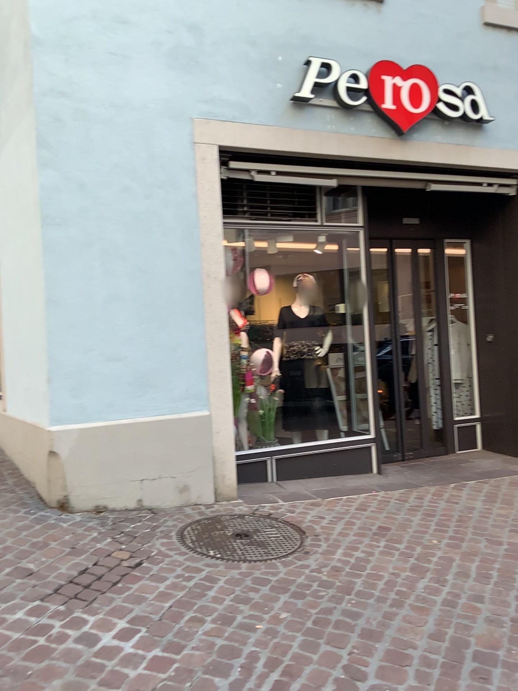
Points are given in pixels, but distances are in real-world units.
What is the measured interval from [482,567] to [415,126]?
11.2ft

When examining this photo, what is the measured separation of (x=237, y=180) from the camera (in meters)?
4.43

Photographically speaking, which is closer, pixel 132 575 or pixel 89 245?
pixel 132 575

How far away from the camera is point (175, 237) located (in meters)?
3.90

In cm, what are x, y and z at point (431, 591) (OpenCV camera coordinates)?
(80, 115, 267)

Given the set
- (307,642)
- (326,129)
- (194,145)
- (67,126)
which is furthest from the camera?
(326,129)

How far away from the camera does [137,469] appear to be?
3740 mm

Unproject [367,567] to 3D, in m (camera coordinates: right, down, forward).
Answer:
(0.54, 1.14, 2.92)

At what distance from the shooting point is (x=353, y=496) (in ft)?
13.5

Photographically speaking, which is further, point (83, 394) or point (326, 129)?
point (326, 129)

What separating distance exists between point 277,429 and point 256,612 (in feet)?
8.17

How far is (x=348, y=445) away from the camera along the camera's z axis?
4887 mm

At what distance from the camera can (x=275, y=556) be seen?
3037 millimetres

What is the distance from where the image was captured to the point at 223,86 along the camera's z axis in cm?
405

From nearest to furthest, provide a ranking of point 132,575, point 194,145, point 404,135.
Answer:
point 132,575, point 194,145, point 404,135

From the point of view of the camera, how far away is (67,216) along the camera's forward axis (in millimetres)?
3637

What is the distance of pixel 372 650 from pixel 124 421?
6.97ft

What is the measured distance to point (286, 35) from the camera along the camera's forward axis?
4246 millimetres

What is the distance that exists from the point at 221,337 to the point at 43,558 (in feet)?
5.90

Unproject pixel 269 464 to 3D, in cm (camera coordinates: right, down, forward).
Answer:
(8, 96, 459)

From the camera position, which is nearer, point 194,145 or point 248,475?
point 194,145

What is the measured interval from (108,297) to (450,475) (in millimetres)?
3039

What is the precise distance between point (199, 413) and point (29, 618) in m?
1.80
